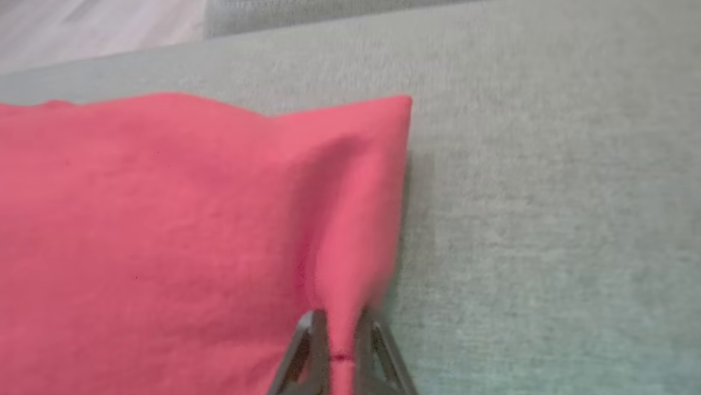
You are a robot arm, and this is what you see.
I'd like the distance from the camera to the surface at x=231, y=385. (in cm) 8.8 cm.
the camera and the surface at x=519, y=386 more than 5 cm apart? Yes.
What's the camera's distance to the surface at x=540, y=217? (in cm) 12.4 cm.
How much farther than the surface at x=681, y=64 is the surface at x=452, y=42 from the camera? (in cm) 4.7 cm.
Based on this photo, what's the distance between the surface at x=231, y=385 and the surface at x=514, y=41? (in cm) 17.7 cm.
